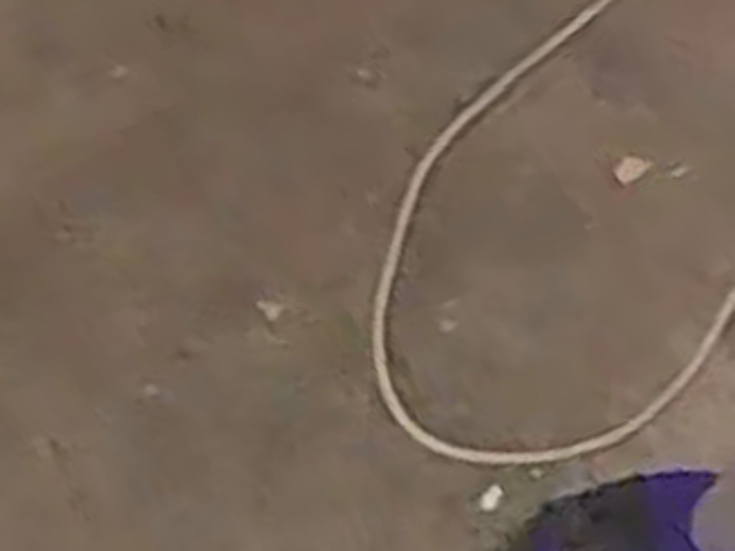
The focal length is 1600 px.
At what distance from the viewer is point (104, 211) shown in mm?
1329

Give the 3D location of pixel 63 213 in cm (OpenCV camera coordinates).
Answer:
(-25.1, -5.1, 132.4)

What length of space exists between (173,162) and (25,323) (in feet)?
0.603

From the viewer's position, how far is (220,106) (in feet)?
4.525

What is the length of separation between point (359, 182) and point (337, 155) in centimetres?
3.2

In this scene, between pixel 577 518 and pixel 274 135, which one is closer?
pixel 577 518

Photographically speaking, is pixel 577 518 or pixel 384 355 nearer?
pixel 577 518

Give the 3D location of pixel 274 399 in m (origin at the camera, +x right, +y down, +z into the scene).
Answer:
(-0.073, 0.097, 1.265)

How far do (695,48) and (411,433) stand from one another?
445 millimetres

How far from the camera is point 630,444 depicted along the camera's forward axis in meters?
1.228

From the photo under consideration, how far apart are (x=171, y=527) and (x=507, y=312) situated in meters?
0.315

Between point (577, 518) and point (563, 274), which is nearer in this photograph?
point (577, 518)

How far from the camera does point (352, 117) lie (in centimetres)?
138.6

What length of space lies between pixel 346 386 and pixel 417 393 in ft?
0.187

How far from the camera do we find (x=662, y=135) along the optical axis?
4.521ft

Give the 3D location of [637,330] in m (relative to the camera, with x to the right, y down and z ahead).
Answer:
(0.216, 0.044, 1.283)

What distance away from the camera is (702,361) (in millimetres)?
1257

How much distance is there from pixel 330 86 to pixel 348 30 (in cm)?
6.2

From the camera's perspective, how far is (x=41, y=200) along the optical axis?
1.325 m

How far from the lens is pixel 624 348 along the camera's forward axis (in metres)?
1.274

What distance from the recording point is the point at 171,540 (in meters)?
1.211
